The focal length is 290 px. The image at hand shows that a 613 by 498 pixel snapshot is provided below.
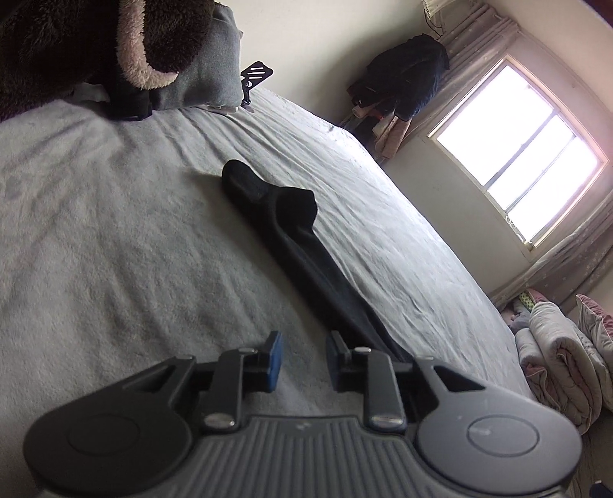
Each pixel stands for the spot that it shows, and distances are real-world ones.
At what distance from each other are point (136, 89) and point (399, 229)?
0.606 meters

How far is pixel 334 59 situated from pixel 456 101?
114.8cm

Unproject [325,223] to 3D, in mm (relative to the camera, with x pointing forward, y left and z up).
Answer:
(347, -28, 57)

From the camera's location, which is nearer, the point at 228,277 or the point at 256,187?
the point at 228,277

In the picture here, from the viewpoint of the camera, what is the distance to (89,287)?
105mm

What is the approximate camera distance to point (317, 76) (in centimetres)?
174.1

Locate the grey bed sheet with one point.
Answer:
(115, 230)

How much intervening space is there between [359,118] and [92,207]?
239.3 cm

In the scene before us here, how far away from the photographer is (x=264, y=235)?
8.76 inches

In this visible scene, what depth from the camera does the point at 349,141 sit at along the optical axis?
133.7 centimetres

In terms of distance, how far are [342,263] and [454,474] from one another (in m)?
0.264

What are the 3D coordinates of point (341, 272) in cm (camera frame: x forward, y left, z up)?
(26.9, -3.7, -0.2)

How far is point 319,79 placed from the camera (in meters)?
1.793

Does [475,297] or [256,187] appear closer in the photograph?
[256,187]

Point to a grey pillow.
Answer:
(207, 69)

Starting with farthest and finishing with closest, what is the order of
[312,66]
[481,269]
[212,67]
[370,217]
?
[481,269], [312,66], [370,217], [212,67]

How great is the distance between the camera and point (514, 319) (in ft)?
5.037

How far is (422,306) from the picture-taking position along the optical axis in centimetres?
40.7

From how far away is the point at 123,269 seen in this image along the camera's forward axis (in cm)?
12.5
